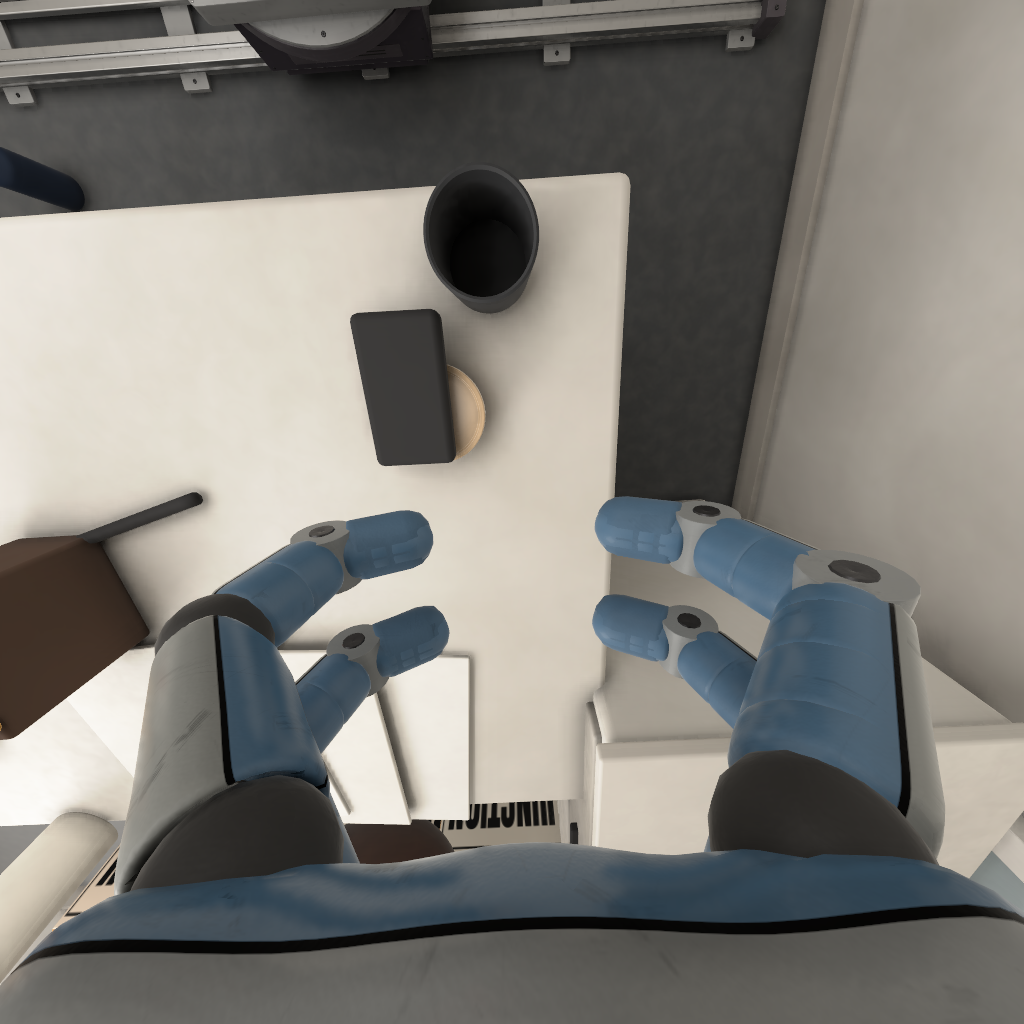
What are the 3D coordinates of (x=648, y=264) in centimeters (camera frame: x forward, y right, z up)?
(98.7, 37.0, 67.0)

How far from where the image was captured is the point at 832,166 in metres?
0.830

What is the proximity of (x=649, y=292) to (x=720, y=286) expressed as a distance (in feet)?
0.641

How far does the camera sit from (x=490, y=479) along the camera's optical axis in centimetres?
43.5

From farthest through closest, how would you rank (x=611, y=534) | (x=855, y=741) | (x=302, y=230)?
(x=302, y=230) > (x=611, y=534) > (x=855, y=741)

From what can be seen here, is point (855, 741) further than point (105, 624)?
No

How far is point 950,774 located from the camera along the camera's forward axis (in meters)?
0.460

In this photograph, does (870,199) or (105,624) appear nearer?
(105,624)

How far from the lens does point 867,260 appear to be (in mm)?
763

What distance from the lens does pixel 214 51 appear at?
79.4 cm

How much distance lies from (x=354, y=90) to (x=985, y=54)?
1.168m

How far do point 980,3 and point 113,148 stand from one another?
5.664 feet

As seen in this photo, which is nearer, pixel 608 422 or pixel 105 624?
pixel 608 422

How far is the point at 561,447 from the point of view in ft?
1.380

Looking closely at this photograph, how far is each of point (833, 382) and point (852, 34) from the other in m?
0.696

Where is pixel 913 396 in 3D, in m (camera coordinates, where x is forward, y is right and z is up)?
(0.691, 0.761, 0.219)

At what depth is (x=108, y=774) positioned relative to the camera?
63.8 centimetres

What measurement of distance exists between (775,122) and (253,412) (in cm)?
132.5

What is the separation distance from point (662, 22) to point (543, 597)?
123.5cm

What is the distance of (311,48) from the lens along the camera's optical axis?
65.7cm

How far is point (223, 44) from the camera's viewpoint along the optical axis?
31.17 inches

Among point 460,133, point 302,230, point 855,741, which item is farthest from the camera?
point 460,133

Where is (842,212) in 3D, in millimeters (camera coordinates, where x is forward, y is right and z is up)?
(812, 737, 668)
